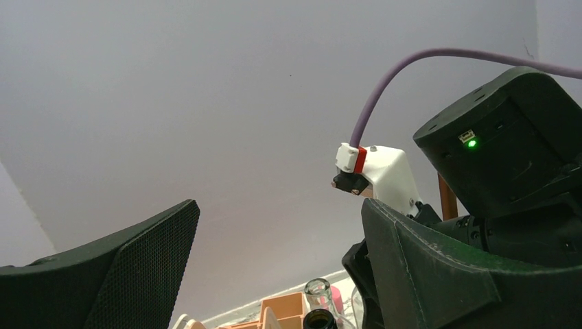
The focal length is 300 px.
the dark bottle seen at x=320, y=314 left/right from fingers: Right by 2.9 centimeters.
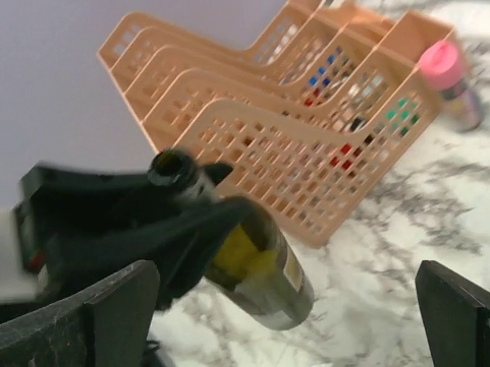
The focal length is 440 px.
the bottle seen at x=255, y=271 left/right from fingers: Left by 3.4 centimeters.
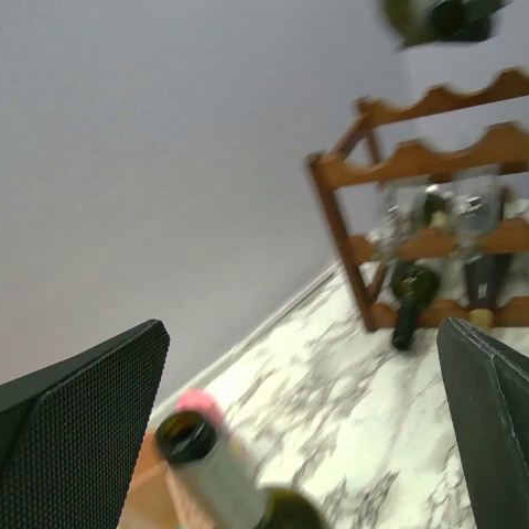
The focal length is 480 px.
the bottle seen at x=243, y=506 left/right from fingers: Left by 3.3 centimeters.
